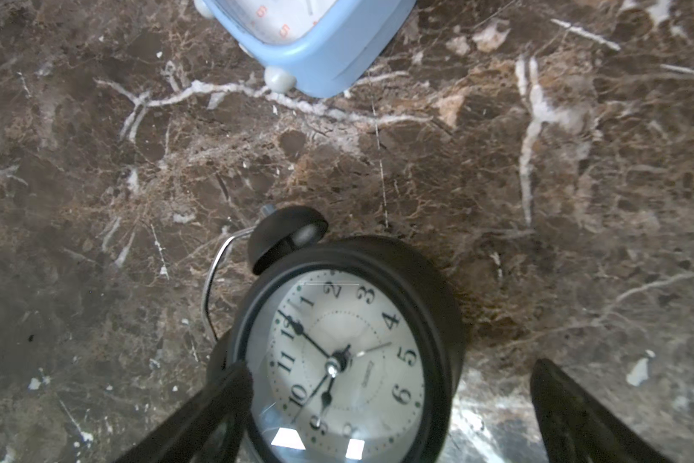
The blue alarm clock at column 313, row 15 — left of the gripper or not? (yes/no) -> Yes
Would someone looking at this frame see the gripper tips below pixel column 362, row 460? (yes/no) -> No.
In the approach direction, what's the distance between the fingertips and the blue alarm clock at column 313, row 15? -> About 79 mm along the axis.
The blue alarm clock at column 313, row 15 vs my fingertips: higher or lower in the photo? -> In the photo, the blue alarm clock at column 313, row 15 appears higher than the fingertips.
